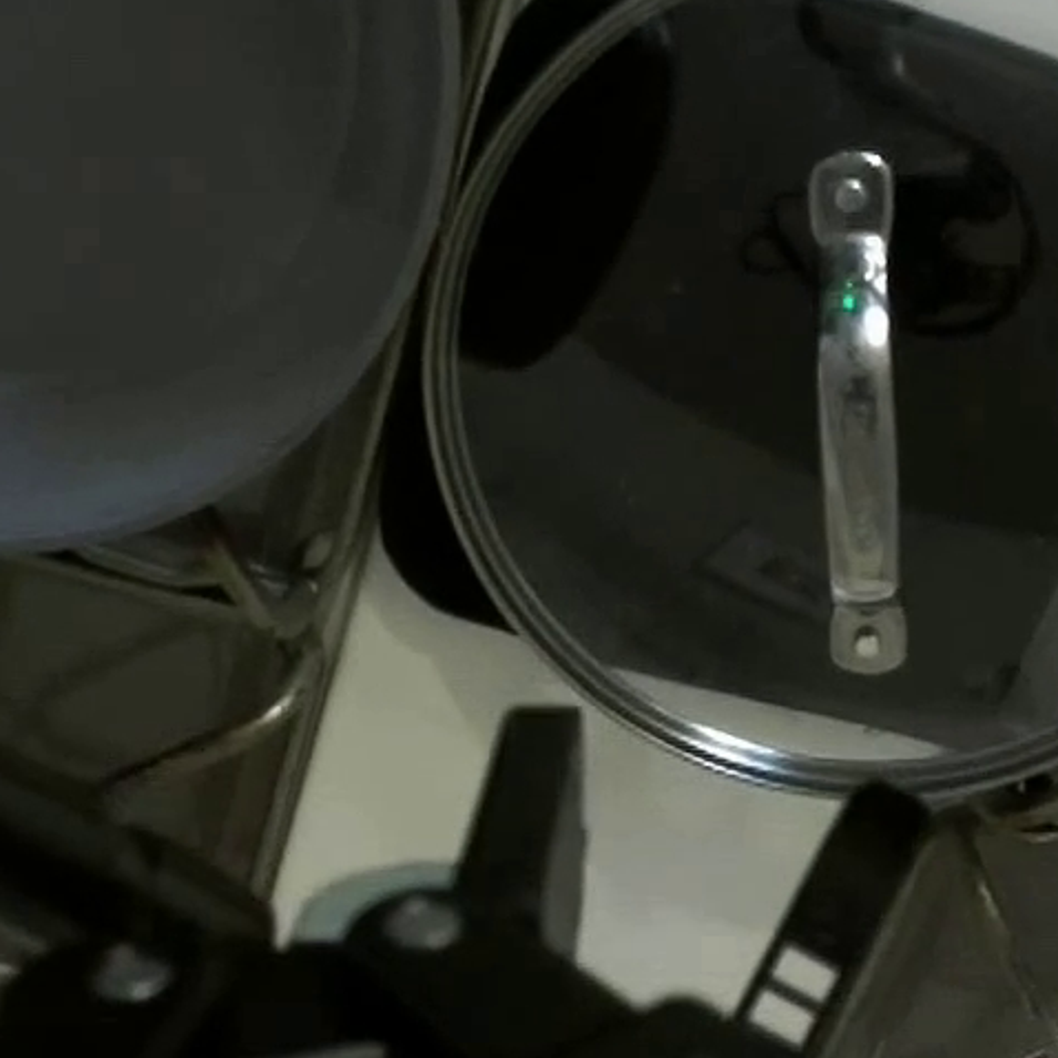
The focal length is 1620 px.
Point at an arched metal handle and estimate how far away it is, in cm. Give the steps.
Pixel: (853, 193)
Endpoints: (849, 151), (864, 673)
Apparent size = √((864 - 849)² + (673 - 151)²) = 522 px
Physical size ≈ 13.2 cm
Distance from the camera = focal length · physical size / apparent size = 1620 · 13.2 / 522 = 41.0 cm
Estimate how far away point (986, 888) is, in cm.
46.3
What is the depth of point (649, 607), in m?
0.42
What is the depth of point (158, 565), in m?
0.41
